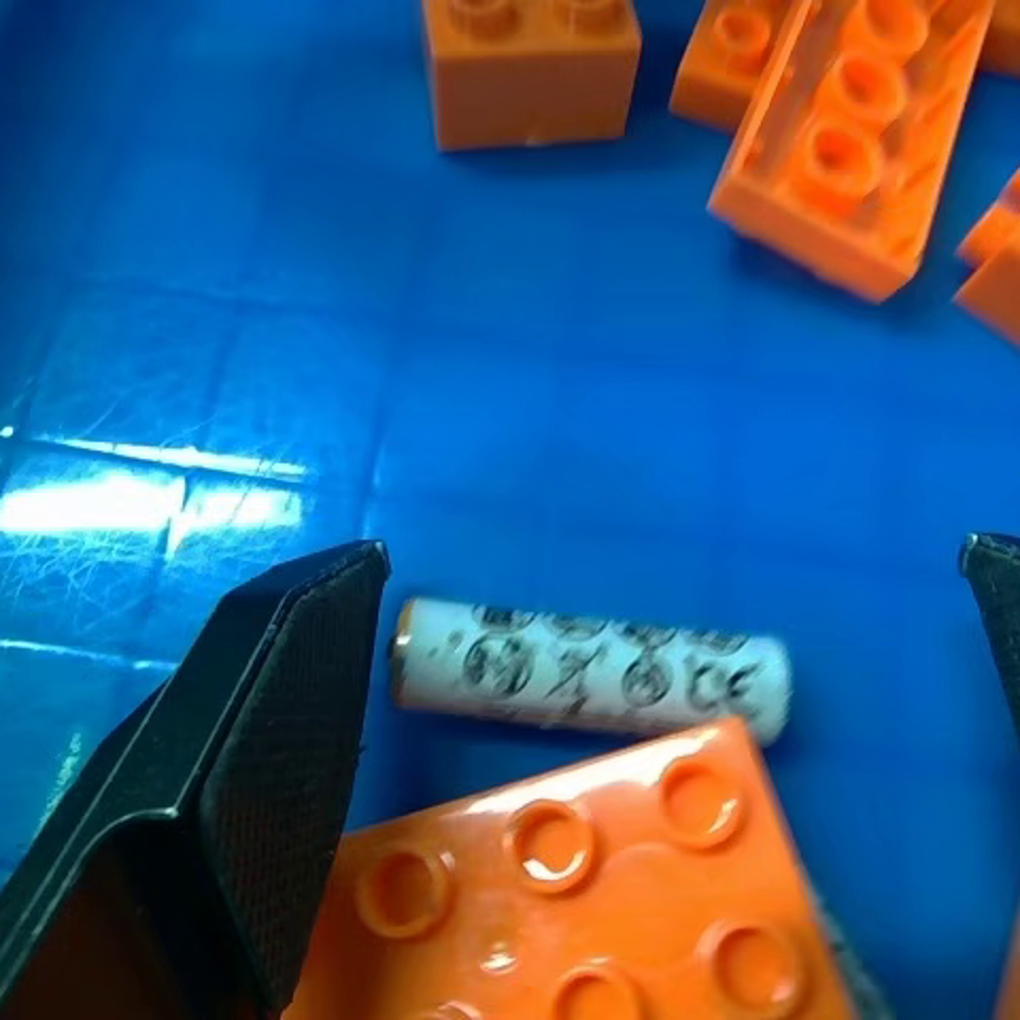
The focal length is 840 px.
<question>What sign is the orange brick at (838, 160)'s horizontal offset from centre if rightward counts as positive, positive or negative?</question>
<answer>positive</answer>
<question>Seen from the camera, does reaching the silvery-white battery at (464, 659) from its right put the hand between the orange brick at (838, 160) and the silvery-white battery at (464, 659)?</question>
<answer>yes</answer>
